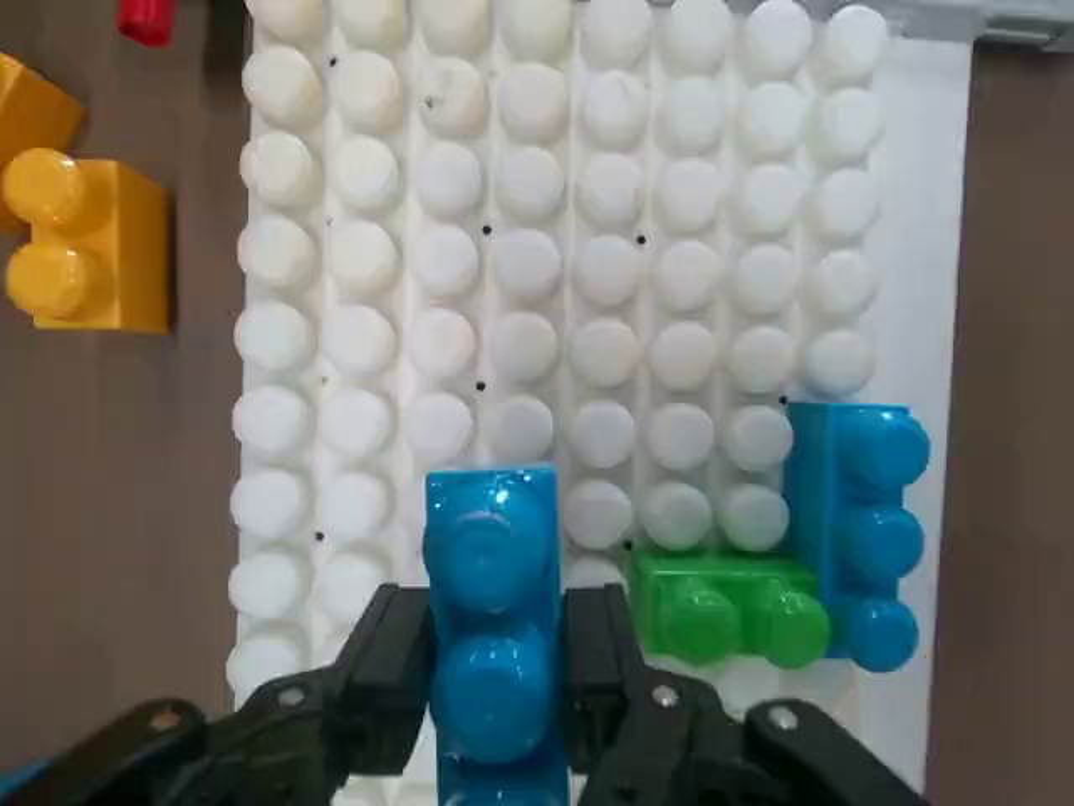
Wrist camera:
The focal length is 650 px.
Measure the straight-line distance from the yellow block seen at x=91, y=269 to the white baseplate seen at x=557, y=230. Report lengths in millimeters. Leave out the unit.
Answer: 168
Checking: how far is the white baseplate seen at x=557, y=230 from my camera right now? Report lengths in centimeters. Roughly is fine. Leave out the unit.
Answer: 25
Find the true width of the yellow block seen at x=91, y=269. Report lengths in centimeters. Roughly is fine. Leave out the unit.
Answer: 5
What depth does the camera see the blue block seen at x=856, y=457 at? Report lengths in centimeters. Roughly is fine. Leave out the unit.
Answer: 22
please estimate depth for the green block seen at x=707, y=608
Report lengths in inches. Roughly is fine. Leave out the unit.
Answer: 9
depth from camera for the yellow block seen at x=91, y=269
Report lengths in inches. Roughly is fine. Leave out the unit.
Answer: 9
